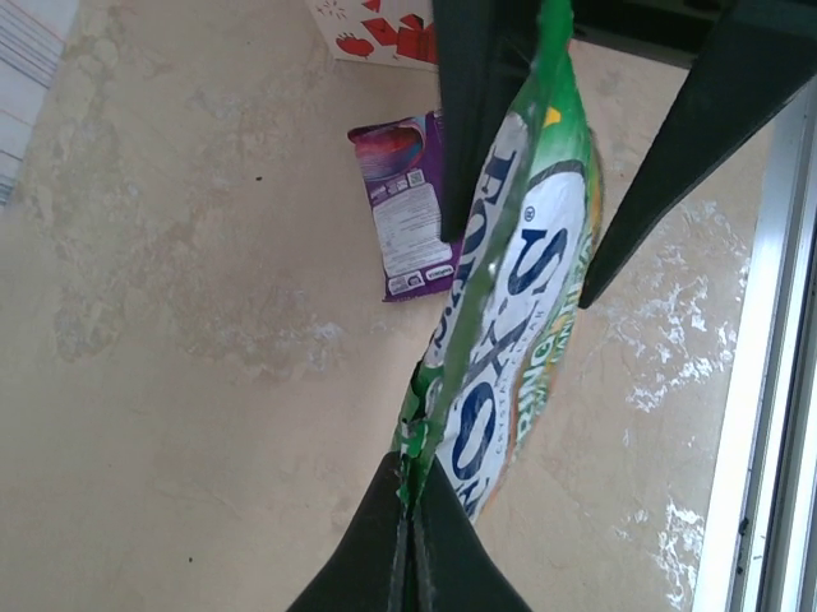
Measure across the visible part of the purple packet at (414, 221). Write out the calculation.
True size ≈ 14.7 cm
Edges: (393, 122), (429, 293)
Size in pixels = √((429 − 393)² + (293 − 122)²) = 175 px
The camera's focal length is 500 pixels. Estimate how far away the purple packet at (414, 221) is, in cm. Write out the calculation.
Depth = focal length × true size / size in pixels = 500 × 14.7 / 175 = 42.0 cm
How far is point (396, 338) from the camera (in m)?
0.406
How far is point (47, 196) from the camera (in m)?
0.516
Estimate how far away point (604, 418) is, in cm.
36.0
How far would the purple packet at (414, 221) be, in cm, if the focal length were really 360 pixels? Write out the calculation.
Depth = focal length × true size / size in pixels = 360 × 14.7 / 175 = 30.2 cm
